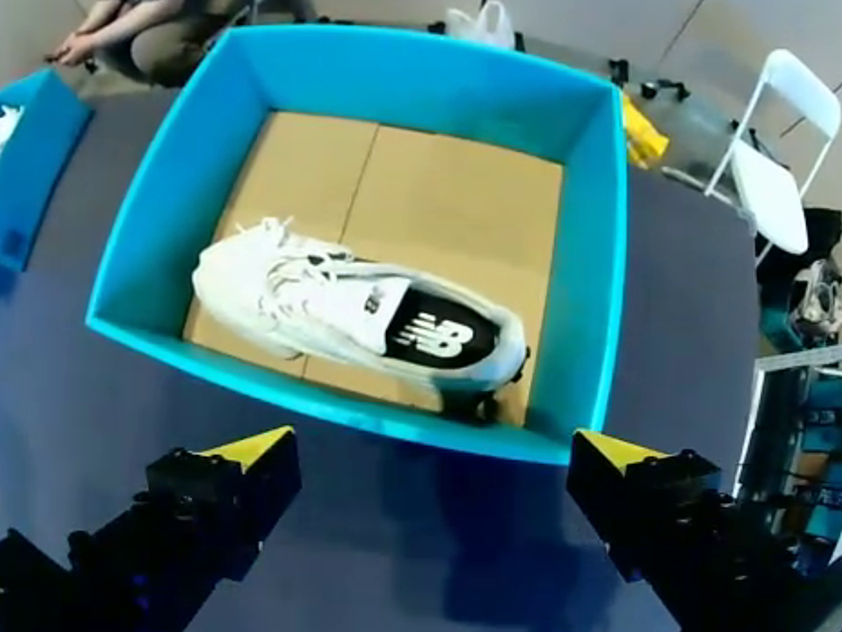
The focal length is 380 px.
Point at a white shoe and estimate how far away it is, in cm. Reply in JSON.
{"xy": [357, 323], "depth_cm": 23.7}
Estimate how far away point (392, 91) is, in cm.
33.8
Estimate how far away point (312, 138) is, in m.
0.386
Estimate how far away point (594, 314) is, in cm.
24.5
